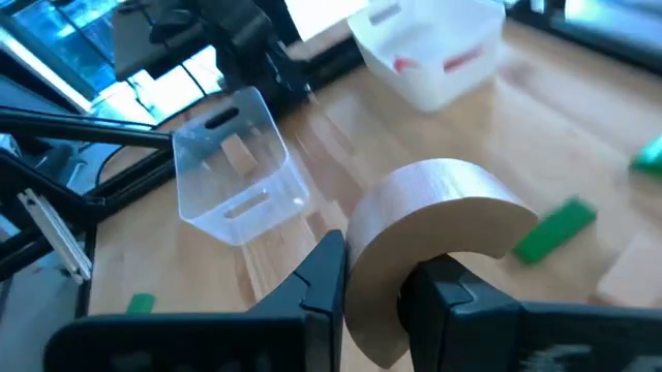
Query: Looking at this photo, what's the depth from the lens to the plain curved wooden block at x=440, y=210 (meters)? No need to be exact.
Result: 0.08 m
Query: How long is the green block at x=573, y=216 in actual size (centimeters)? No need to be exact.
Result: 8 cm
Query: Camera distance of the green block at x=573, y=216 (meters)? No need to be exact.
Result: 0.29 m
